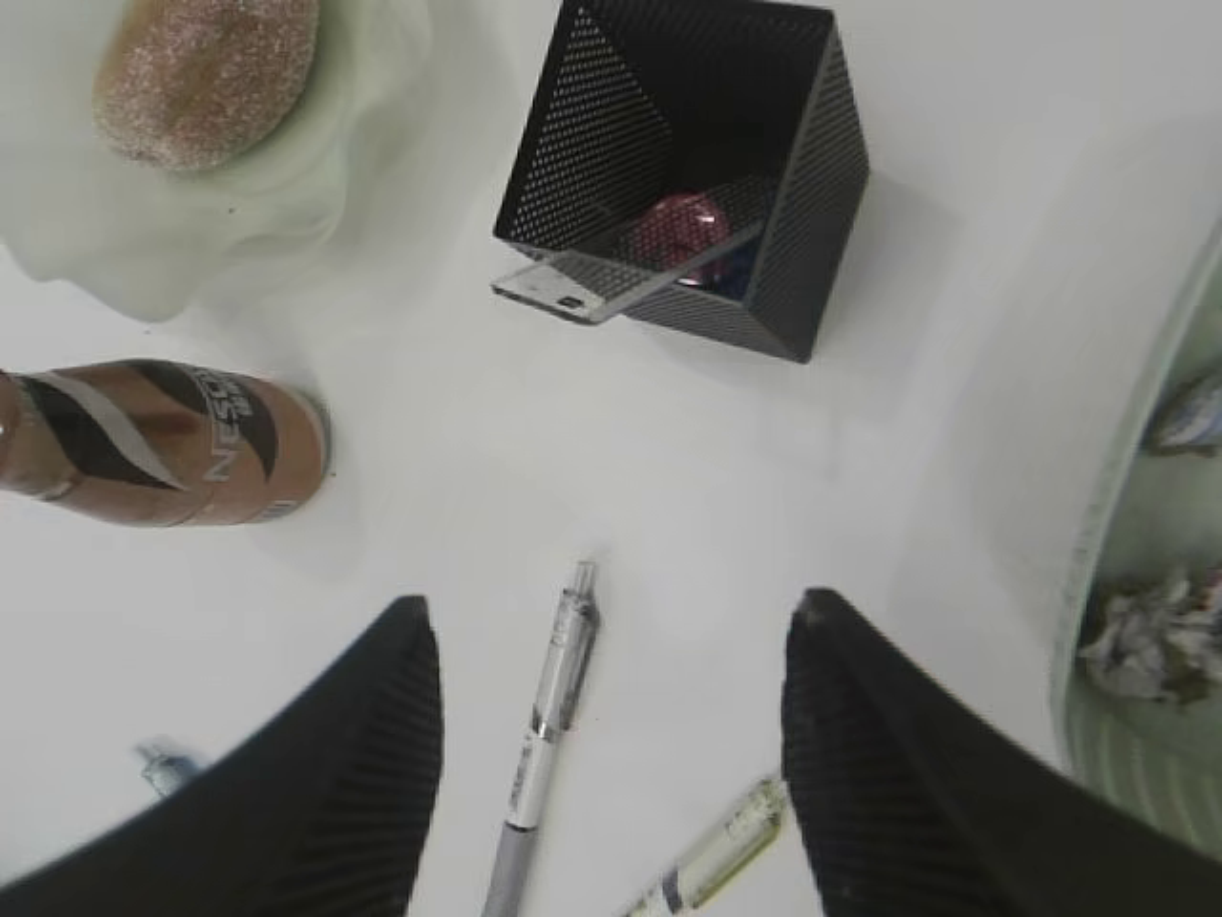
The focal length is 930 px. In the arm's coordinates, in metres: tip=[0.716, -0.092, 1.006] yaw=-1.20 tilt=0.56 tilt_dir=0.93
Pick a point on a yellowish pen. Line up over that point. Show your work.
Yellowish pen: at (726, 870)
Spot straight below the gripper: (786, 520)
Gap right in the image ~ -0.021 m
Gap up in the image ~ -0.114 m
Image right, in the arm's axes = (cos(yaw), sin(yaw)) = (cos(-1.20), sin(-1.20)) = (0.362, -0.932)
Image up, in the arm's axes = (-sin(yaw), cos(yaw)) = (0.932, 0.362)
Move = gap right * image right + gap up * image up = -0.021 * (0.362, -0.932) + (-0.114) * (0.932, 0.362) = (-0.114, -0.022) m
Goal = tip + move = (0.716, -0.092) + (-0.114, -0.022) = (0.602, -0.114) m
Distance to move = sqrt((-0.114)**2 + (-0.022)**2) = 0.116 m
Already lined up (within 0.02 m)? 0.116 >= 0.02, so no
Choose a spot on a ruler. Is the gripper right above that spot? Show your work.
Ruler: at (608, 281)
Spot straight below the gripper: (786, 520)
Gap right in the image ~ -0.026 m
Gap up in the image ~ 0.062 m
Image right, in the arm's axes = (cos(yaw), sin(yaw)) = (cos(-1.20), sin(-1.20)) = (0.362, -0.932)
Image up, in the arm's axes = (-sin(yaw), cos(yaw)) = (0.932, 0.362)
Move = gap right * image right + gap up * image up = -0.026 * (0.362, -0.932) + 0.062 * (0.932, 0.362) = (0.048, 0.047) m
Goal = tip + move = (0.716, -0.092) + (0.048, 0.047) = (0.764, -0.045) m
Distance to move = sqrt(0.048**2 + 0.047**2) = 0.067 m
Lined up (within 0.02 m)? 0.067 >= 0.02, so no
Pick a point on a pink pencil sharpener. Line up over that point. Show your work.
Pink pencil sharpener: at (673, 224)
Spot straight below the gripper: (786, 520)
Gap right in the image ~ -0.033 m
Gap up in the image ~ 0.098 m
Image right, in the arm's axes = (cos(yaw), sin(yaw)) = (cos(-1.20), sin(-1.20)) = (0.362, -0.932)
Image up, in the arm's axes = (-sin(yaw), cos(yaw)) = (0.932, 0.362)
Move = gap right * image right + gap up * image up = -0.033 * (0.362, -0.932) + 0.098 * (0.932, 0.362) = (0.079, 0.066) m
Goal = tip + move = (0.716, -0.092) + (0.079, 0.066) = (0.795, -0.026) m
Distance to move = sqrt(0.079**2 + 0.066**2) = 0.103 m
Already lined up (within 0.02 m)? 0.103 >= 0.02, so no
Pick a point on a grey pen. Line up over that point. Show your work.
Grey pen: at (545, 734)
Spot straight below the gripper: (786, 520)
Gap right in the image ~ -0.085 m
Gap up in the image ~ -0.076 m
Image right, in the arm's axes = (cos(yaw), sin(yaw)) = (cos(-1.20), sin(-1.20)) = (0.362, -0.932)
Image up, in the arm's axes = (-sin(yaw), cos(yaw)) = (0.932, 0.362)
Move = gap right * image right + gap up * image up = -0.085 * (0.362, -0.932) + (-0.076) * (0.932, 0.362) = (-0.102, 0.052) m
Goal = tip + move = (0.716, -0.092) + (-0.102, 0.052) = (0.614, -0.040) m
Distance to move = sqrt((-0.102)**2 + 0.052**2) = 0.114 m
Already lined up (within 0.02 m)? 0.114 >= 0.02, so no
